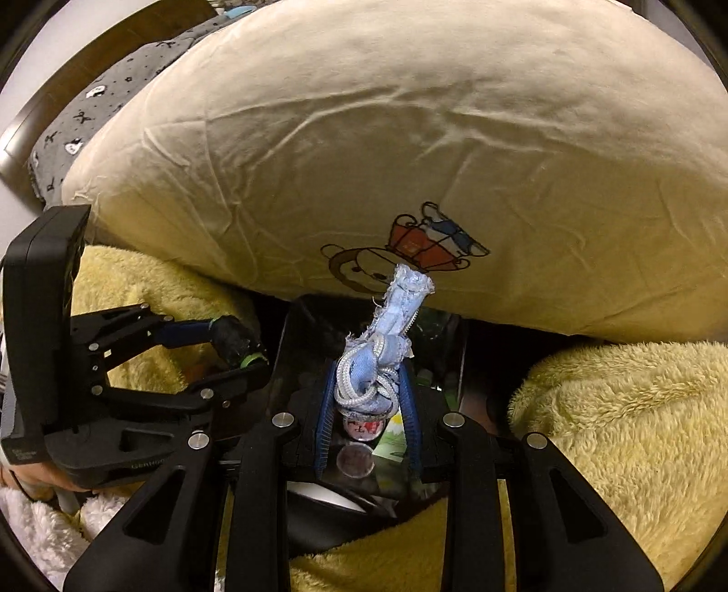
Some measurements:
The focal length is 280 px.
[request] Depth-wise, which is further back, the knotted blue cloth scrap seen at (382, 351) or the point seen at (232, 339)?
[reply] The point seen at (232, 339) is further away.
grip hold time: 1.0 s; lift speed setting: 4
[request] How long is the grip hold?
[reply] The grip hold time is 1.0 s.
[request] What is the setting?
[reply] A bedroom, by the look of it
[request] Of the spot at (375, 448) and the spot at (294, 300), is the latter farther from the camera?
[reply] Nope
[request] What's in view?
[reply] A knotted light blue cloth, a dark container with small items in it, a cream pillow with a cartoon print, fluffy yellow fabric, patterned grey bedding and black gripper parts.
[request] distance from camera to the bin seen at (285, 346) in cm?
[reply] Around 30.9 cm.
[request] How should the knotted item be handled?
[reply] Grip it firmly around the thick knot, so the frayed end doesn't slip out.
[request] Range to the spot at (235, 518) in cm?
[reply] The spot at (235, 518) sits about 4.0 cm away.
